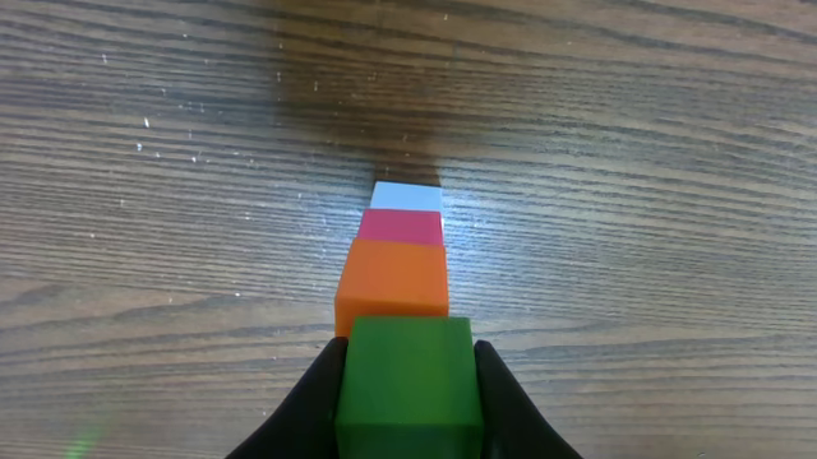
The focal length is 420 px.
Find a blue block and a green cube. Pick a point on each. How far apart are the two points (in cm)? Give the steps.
Blue block: at (398, 196), depth ≈ 15.3 cm
Green cube: at (410, 409), depth ≈ 7.8 cm
Offset in the image plane ≈ 4.7 cm
Depth offset = 15.3 − 7.8 = 7.5 cm
Total distance = √(offset in the image plane² + depth offset²) = √(4.7² + 7.5²) = 8.9 cm
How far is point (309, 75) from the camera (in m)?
0.143
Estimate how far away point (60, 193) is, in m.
0.167
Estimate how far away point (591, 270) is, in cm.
17.9
